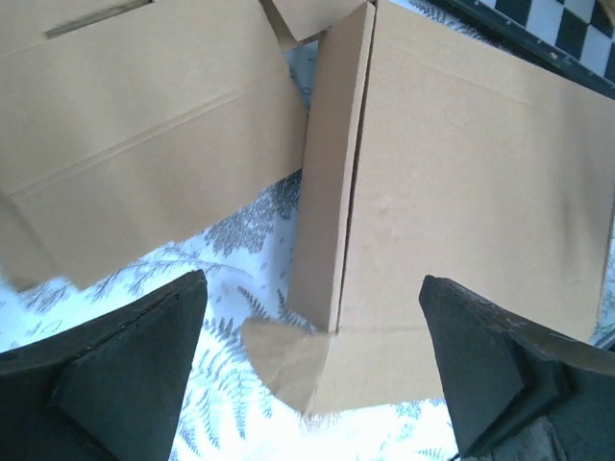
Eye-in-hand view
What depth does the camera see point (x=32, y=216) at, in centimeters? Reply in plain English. The depth of point (x=32, y=216) is 22 centimeters.
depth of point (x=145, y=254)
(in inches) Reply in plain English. Point (x=145, y=254) sits 10 inches from the camera.
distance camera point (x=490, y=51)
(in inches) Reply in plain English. The distance between the lens and point (x=490, y=51) is 10 inches.
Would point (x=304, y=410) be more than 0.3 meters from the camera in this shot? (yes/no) No
